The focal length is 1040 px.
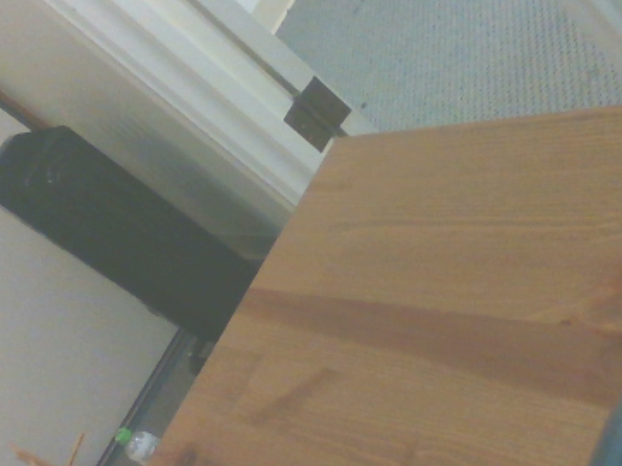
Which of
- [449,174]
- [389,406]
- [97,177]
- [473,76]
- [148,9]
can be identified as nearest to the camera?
[389,406]

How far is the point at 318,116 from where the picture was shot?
2.02 metres

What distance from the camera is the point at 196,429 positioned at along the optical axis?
2.235 ft

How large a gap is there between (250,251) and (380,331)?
1.94 m

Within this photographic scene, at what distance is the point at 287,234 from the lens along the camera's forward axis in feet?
2.45

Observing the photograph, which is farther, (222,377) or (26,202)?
(26,202)

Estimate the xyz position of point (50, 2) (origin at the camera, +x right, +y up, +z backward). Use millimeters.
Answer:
(-420, 373, -1721)

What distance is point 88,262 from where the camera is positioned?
6.919 feet

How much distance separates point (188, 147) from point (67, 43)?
1.005 ft

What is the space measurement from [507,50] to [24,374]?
1.29 meters

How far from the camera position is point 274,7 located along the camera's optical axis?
3.55m

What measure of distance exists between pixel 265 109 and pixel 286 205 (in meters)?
0.21

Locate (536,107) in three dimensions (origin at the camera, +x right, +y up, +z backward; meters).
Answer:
(0.445, 0.248, -2.058)

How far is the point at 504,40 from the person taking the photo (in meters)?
2.32

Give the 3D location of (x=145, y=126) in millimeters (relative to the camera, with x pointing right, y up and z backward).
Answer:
(-323, 208, -2054)

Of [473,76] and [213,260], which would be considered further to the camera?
[473,76]

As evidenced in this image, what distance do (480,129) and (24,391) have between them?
1.93 metres

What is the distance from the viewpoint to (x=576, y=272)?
0.50 m

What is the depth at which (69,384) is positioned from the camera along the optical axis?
7.998 feet

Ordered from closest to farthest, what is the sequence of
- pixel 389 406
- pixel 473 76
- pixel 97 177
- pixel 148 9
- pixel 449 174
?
pixel 389 406, pixel 449 174, pixel 148 9, pixel 97 177, pixel 473 76

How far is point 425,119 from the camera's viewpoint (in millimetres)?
2369

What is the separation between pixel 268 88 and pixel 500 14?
0.72 metres

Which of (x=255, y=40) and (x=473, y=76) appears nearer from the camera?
(x=255, y=40)
